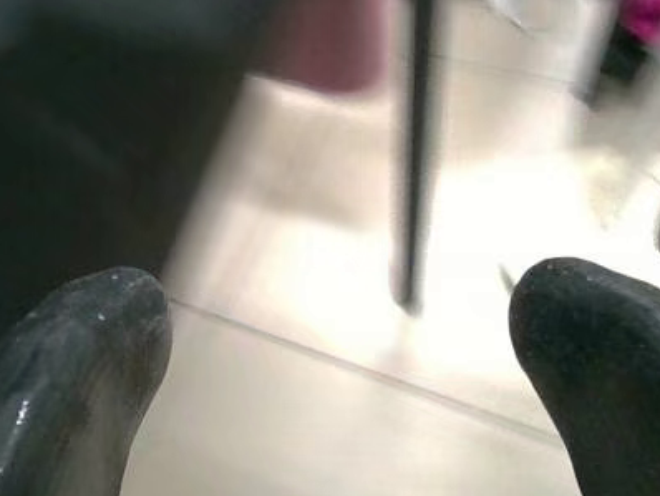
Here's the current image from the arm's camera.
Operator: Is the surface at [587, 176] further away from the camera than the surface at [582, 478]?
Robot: Yes
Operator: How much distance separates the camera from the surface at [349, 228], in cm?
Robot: 95.3 centimetres
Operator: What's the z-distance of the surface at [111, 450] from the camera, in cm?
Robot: 7.6 centimetres
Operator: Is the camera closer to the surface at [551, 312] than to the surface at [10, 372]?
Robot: No
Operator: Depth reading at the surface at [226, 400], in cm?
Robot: 82.3 centimetres
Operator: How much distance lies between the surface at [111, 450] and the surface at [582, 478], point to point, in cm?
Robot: 5.8 centimetres
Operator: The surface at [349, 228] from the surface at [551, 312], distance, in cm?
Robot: 86.0 centimetres
